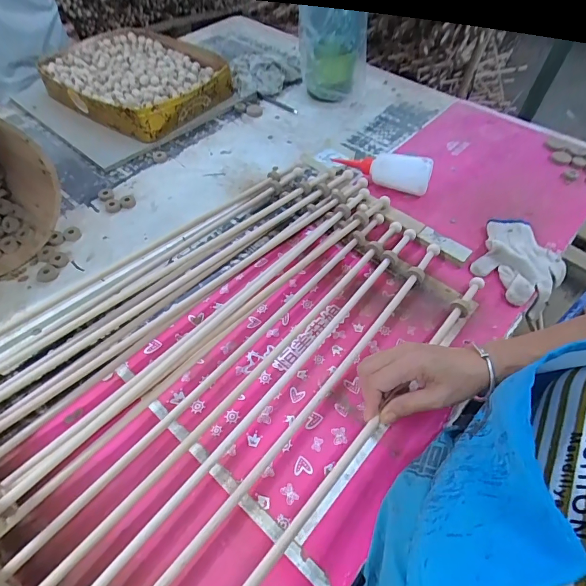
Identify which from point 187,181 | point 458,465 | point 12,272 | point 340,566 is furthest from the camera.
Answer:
point 187,181

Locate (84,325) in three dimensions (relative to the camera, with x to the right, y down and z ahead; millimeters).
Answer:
(-277, 44, 518)

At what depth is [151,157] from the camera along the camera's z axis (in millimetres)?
755

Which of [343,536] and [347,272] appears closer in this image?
[343,536]

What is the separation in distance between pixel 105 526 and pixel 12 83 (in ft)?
7.411

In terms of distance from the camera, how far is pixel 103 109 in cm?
76.4

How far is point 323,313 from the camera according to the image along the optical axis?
53.8 centimetres

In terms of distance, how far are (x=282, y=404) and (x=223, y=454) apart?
0.085 m

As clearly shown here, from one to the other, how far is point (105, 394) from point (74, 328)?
11.0cm

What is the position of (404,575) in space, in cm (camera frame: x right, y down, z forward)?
(9.4, 24.0, 33.0)

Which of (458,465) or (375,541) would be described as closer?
(458,465)

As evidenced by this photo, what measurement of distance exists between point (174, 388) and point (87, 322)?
15.9 centimetres

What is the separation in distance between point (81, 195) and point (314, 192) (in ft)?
1.353

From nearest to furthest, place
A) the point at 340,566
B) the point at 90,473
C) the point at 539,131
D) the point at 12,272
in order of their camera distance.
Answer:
the point at 340,566 < the point at 90,473 < the point at 12,272 < the point at 539,131

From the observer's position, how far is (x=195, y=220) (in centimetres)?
66.2

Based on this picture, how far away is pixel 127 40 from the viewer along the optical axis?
962mm

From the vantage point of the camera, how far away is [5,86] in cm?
188.7

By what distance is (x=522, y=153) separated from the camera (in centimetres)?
75.9

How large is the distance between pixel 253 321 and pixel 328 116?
1.788 feet

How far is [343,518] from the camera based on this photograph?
1.278 feet

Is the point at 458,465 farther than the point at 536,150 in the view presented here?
No

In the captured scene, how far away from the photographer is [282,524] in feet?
1.258

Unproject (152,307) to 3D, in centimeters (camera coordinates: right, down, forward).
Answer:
(-19.1, 2.0, 53.0)
